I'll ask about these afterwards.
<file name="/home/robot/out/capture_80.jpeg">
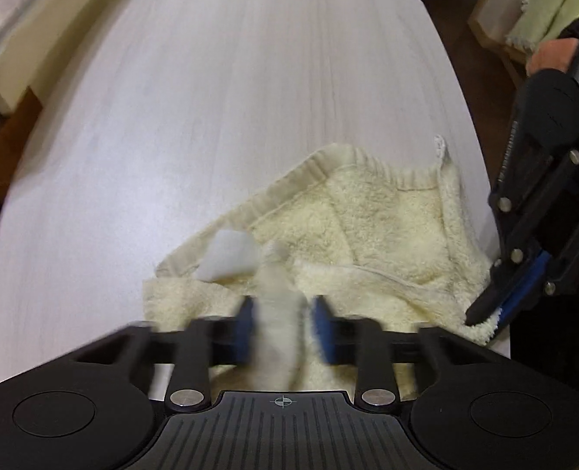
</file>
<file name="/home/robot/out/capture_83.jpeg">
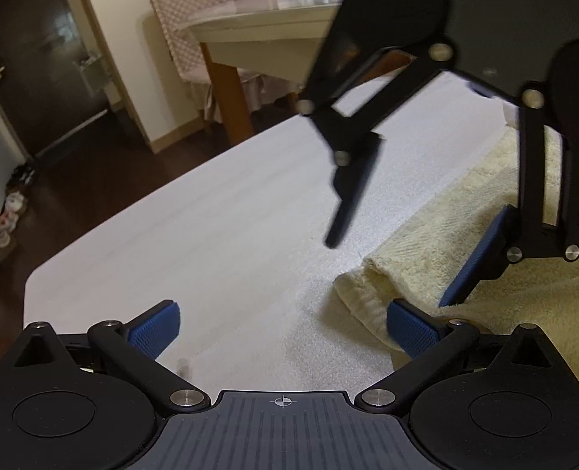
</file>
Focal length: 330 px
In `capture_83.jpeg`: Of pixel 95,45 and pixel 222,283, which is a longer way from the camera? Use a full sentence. Of pixel 95,45 and pixel 222,283, the more remote from the camera is pixel 95,45.
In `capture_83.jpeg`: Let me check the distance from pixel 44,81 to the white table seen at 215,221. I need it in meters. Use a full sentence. Going straight from pixel 44,81 to the white table seen at 215,221 covers 3.134 meters.
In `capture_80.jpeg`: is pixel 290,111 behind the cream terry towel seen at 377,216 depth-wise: yes
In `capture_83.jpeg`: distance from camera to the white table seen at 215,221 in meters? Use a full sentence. The distance from the camera to the white table seen at 215,221 is 0.237 meters.
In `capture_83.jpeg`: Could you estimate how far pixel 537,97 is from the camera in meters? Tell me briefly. The camera's distance to pixel 537,97 comes out to 0.076 meters.
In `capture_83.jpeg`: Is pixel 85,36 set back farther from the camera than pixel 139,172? yes
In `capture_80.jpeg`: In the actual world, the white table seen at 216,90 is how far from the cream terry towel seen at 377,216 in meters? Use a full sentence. Measured point to point, the white table seen at 216,90 and the cream terry towel seen at 377,216 are 0.144 meters apart.
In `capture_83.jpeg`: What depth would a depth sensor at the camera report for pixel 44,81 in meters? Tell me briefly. The distance between the lens and pixel 44,81 is 2.063 meters.
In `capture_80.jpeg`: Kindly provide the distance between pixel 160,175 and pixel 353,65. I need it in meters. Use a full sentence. In the real scene, pixel 160,175 and pixel 353,65 are separated by 0.172 meters, point to point.
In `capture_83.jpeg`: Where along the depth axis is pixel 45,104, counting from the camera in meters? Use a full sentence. By my estimate, pixel 45,104 is 2.197 meters from the camera.
